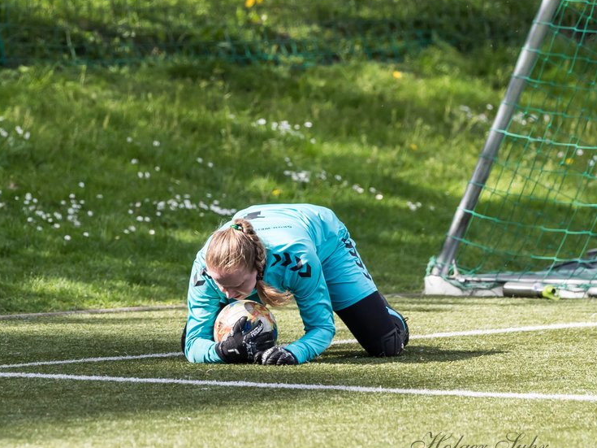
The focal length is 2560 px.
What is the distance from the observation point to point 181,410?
29.2ft

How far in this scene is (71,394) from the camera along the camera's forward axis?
969 cm

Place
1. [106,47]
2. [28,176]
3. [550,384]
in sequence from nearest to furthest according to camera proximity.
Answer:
[550,384], [28,176], [106,47]

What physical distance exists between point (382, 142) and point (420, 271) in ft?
20.5

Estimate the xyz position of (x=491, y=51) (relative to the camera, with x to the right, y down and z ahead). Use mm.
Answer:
(2307, -2056, 30676)

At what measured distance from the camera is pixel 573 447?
24.9 feet

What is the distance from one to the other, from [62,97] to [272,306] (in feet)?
45.8

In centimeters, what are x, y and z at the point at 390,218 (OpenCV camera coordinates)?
(83, -5, 2332)

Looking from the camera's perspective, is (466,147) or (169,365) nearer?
(169,365)

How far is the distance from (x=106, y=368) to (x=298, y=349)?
0.85 meters

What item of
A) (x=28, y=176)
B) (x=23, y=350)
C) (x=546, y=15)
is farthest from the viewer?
(x=28, y=176)

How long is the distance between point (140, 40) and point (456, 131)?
354 centimetres

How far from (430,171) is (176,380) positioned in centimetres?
1567

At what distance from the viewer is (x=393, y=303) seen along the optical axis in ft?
55.2

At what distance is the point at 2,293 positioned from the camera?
17471mm

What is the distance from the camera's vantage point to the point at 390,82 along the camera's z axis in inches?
1121

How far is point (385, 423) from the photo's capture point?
831 cm

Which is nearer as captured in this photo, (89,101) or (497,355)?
(497,355)

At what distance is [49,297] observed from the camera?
17.6 meters

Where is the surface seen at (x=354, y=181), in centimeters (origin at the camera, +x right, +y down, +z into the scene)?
(54, -40, 2457)

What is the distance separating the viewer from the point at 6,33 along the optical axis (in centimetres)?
2533

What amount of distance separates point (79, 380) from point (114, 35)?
55.2 ft

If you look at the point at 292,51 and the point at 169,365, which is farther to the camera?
the point at 292,51
